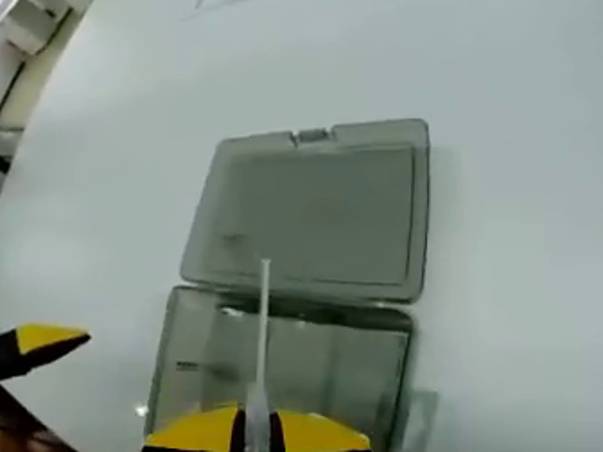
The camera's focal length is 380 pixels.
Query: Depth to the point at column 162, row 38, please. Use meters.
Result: 0.481 m
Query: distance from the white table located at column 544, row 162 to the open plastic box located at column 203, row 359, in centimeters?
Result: 28.3 cm
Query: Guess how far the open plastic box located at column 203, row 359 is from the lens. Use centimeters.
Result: 27.0 cm
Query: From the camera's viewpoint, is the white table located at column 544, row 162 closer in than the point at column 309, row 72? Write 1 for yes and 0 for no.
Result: 1
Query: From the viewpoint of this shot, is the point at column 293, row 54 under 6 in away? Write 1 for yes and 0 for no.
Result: 0
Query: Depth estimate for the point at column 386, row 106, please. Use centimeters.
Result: 28.0 cm
